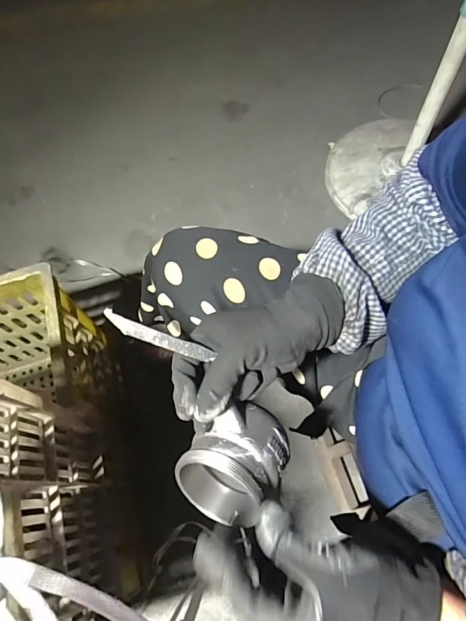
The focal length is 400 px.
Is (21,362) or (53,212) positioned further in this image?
(53,212)

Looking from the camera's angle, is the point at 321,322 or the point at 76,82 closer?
the point at 321,322

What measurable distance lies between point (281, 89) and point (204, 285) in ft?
3.139

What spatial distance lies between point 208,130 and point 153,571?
1131 millimetres

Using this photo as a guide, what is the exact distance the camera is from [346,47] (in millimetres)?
1305

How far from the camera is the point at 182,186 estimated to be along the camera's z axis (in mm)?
1161

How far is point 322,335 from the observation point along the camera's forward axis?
13.75 inches

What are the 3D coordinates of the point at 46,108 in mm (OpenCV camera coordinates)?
(-625, -676, 1334)

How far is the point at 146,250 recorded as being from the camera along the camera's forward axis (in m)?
1.030

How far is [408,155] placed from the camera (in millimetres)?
998

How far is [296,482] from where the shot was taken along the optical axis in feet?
2.532

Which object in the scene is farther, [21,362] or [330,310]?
[21,362]

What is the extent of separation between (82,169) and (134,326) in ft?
3.461

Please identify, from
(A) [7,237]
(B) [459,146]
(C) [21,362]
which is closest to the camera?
(B) [459,146]

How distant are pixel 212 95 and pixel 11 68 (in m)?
0.796

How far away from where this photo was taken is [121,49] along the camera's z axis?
1333 millimetres

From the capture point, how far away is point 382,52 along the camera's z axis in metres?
1.388

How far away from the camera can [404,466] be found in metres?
0.332

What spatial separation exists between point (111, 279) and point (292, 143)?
65.4 cm

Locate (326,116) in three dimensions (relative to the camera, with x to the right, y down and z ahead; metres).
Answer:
(0.271, -0.563, 1.158)

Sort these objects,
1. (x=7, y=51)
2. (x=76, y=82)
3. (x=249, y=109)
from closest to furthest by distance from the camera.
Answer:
1. (x=249, y=109)
2. (x=76, y=82)
3. (x=7, y=51)

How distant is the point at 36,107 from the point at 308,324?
1422 mm

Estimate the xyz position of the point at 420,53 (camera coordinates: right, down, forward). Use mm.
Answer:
(682, -932, 1445)
